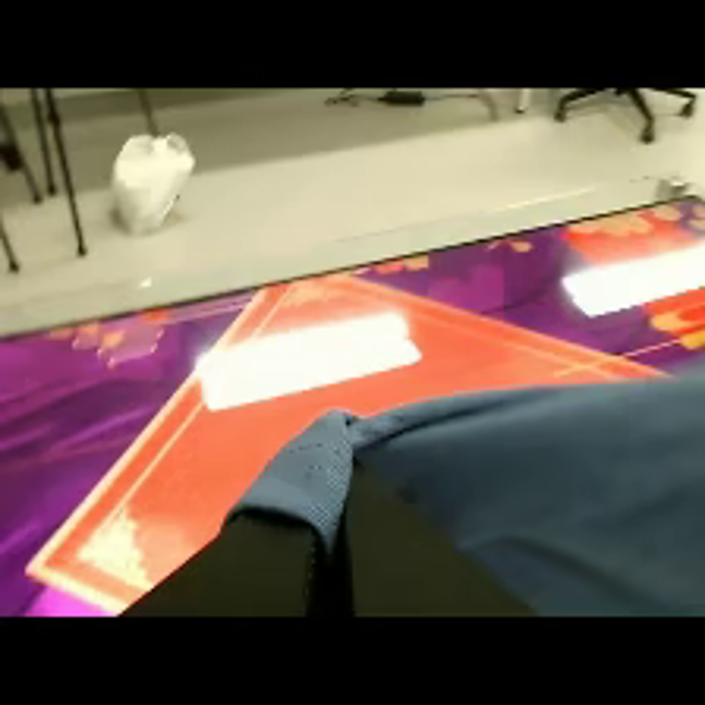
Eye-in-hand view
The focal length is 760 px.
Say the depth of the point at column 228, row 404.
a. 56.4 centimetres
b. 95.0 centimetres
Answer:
b
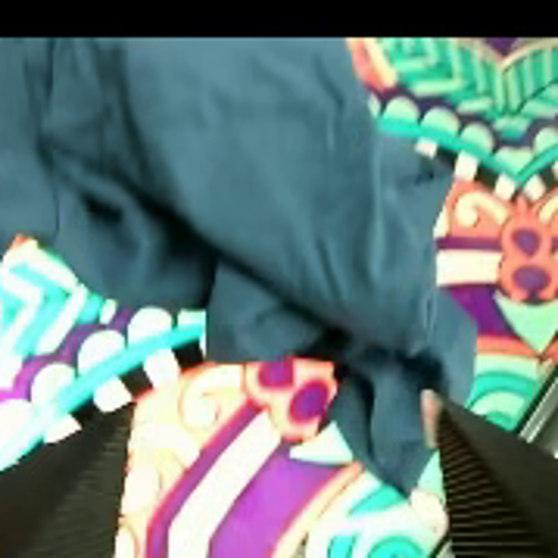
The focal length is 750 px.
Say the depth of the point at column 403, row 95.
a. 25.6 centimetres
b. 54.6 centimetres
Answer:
b
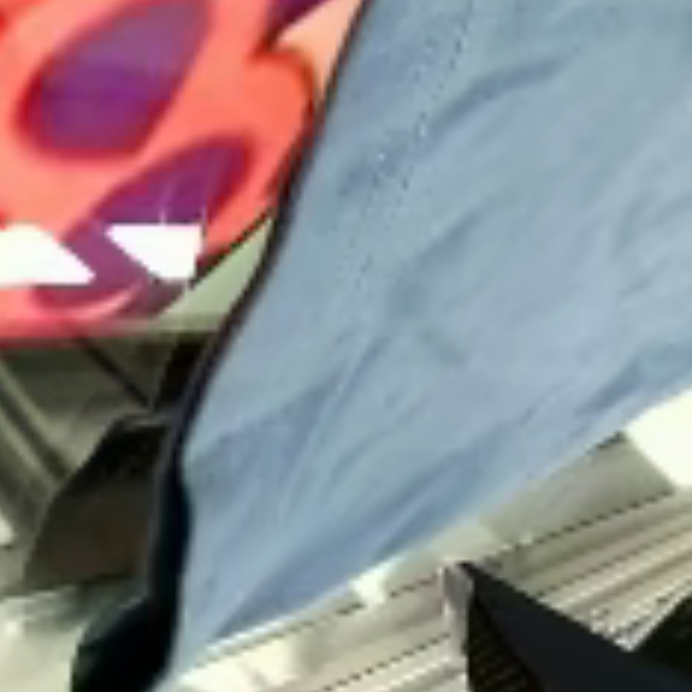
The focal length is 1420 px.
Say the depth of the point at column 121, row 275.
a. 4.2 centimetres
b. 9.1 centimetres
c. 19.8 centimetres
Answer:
c
